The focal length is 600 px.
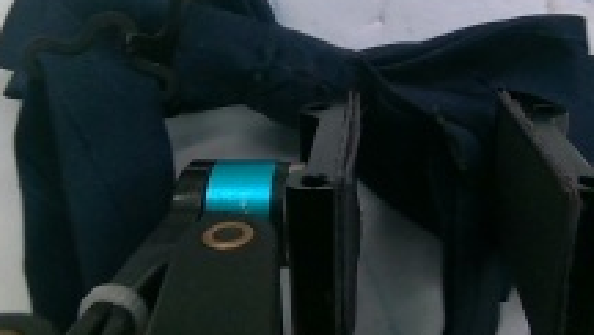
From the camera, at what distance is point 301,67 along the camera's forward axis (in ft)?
0.323

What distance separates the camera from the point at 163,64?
0.100m

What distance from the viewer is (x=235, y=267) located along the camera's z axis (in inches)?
2.58

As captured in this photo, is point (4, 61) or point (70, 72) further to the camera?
point (4, 61)

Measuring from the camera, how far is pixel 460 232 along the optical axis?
9.4 cm

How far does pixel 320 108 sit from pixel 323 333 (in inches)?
1.35

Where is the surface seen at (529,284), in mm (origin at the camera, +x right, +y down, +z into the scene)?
(32, 16, 81)

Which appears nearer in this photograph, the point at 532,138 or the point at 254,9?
the point at 532,138

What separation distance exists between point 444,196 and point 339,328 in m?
0.030

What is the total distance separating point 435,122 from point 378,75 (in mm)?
13

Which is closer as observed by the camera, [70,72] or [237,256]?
[237,256]

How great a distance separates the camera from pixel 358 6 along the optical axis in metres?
0.127

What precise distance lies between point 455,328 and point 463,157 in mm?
27

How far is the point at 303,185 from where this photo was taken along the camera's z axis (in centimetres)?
7.4

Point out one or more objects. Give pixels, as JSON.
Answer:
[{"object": "dark navy bow tie", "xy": [199, 59]}]

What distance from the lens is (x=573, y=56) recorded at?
0.325ft

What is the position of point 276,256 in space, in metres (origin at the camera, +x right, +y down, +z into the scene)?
(-0.002, 0.010, 0.068)

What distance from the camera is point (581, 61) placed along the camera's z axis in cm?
10.2
